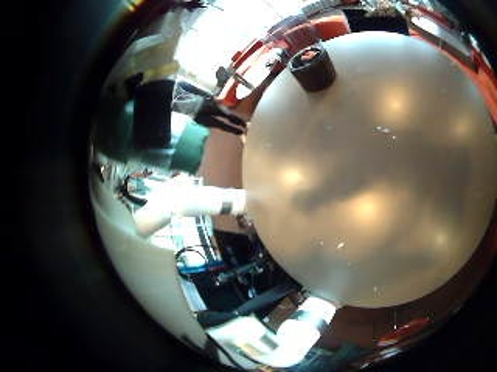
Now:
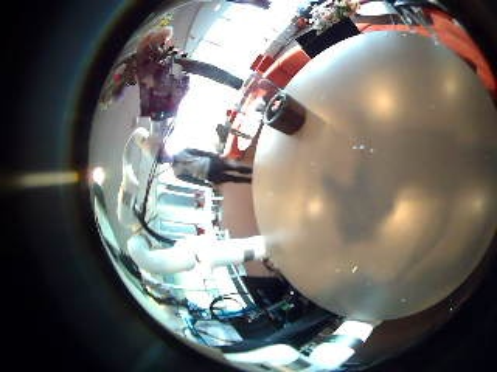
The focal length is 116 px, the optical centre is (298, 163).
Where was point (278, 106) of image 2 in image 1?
[311, 57]
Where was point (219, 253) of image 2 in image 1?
[196, 200]
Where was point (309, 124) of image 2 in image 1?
[334, 89]
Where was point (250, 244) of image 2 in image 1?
[231, 195]
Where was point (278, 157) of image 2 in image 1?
[287, 110]
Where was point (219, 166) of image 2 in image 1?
[211, 109]
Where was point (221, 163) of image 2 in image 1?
[213, 106]
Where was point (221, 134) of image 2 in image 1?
[220, 78]
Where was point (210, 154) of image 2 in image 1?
[205, 93]
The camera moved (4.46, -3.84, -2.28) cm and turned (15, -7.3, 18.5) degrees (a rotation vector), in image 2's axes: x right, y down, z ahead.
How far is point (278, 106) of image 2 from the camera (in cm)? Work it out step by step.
Same point in image 1: (311, 57)
Lens distortion: too large to triangulate
Estimated depth ≈ 31.6 cm
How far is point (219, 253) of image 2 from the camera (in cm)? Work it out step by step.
Same point in image 1: (196, 200)
Lens distortion: too large to triangulate
Estimated depth ≈ 27.3 cm
